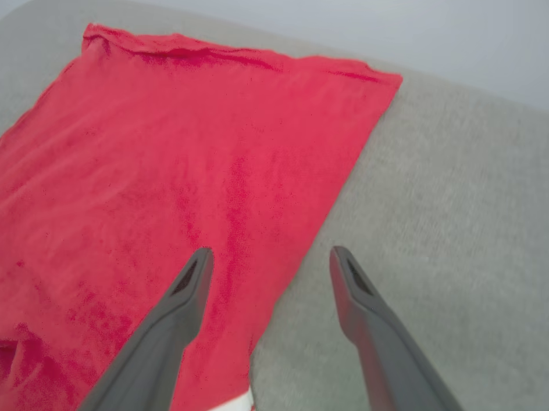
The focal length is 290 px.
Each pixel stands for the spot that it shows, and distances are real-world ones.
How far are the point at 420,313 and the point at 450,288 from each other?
0.03 meters

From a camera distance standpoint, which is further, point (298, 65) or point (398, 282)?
point (298, 65)

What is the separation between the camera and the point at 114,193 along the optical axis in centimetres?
22.6

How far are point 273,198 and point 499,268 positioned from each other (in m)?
0.15

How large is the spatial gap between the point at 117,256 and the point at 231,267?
85 millimetres

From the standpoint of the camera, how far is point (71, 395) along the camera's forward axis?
0.16m

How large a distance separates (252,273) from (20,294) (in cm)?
16.9

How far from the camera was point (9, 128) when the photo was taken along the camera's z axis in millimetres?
286

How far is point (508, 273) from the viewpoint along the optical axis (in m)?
0.19

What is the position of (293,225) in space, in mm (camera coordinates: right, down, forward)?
(13, 15, 208)

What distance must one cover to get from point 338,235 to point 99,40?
1.083ft

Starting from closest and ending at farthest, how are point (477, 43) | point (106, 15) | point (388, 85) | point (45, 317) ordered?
point (45, 317) → point (388, 85) → point (477, 43) → point (106, 15)

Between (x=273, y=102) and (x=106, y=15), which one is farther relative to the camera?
(x=106, y=15)

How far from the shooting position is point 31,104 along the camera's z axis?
0.973 ft

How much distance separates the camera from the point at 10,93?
31.2 centimetres

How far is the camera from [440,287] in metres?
0.19

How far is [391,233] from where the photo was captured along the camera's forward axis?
0.20m

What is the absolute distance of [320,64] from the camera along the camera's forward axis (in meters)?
0.27

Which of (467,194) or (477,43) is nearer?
(467,194)

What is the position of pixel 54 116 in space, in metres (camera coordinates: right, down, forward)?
(-0.215, -0.088, 0.268)

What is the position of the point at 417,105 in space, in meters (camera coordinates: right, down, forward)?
(0.122, -0.086, 0.248)

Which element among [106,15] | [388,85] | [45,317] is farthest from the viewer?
[106,15]

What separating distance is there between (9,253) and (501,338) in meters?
0.35
